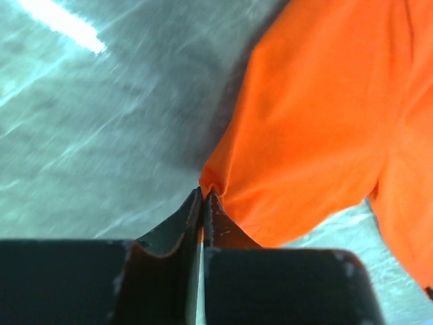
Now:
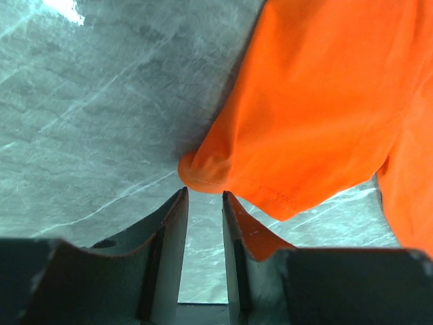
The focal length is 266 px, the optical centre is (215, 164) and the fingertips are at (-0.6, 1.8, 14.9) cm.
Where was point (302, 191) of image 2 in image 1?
[296, 225]
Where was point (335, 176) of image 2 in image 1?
[325, 205]
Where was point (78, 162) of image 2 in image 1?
[74, 196]
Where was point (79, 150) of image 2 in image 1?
[75, 186]
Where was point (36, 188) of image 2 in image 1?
[37, 219]
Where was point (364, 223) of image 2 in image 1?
[361, 248]
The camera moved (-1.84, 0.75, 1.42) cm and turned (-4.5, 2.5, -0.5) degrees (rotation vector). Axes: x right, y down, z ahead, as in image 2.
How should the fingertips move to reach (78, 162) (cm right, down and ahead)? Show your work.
Match in image 1: (74, 196)
Lens distortion: small
Corrected for the turn = (74, 196) rotated by (4.5, -2.5, 0.5) degrees = (60, 174)
Disparity in x = 60 − 78 = -18 px
Pixels from centre = 60 − 215 = -155 px
Depth = (focal length × move right − pixels from centre × move ahead) / disparity = (266 × (-1.84) − (-155) × 1.42) / (-18) = (-489.44 − (-220.1)) / (-18) = -269.34 / (-18) = 15.0 cm
Right of the camera = (x − centre x) × depth / focal length = (78 − 215) × 15.0 / 266 = -7.7 cm
Down from the camera = (y − centre y) × depth / focal length = (162 − 164) × 15.0 / 266 = -0.1 cm
From the fingertips = (right, down, depth) − fingertips = (-7.7, -0.1, 15.0) − (-0.6, 1.8, 14.9) = (-7.1, -1.9, 0.1) cm
Between the fingers? no
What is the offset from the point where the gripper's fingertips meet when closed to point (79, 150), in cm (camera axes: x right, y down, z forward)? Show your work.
Match in image 1: (75, 186)
Lens distortion: small
Corrected for the turn = (75, 186) rotated by (4.5, -2.5, 0.5) degrees = (60, 164)
Disparity in x = 60 − 79 = -19 px
Pixels from centre = 60 − 215 = -155 px
Depth = (focal length × move right − pixels from centre × move ahead) / disparity = (266 × (-1.84) − (-155) × 1.42) / (-19) = (-489.44 − (-220.1)) / (-19) = -269.34 / (-19) = 14.2 cm
Right of the camera = (x − centre x) × depth / focal length = (79 − 215) × 14.2 / 266 = -7.3 cm
Down from the camera = (y − centre y) × depth / focal length = (150 − 164) × 14.2 / 266 = -0.7 cm
From the fingertips = (right, down, depth) − fingertips = (-7.3, -0.7, 14.2) − (-0.6, 1.8, 14.9) = (-6.7, -2.5, -0.7) cm
Between the fingers? no
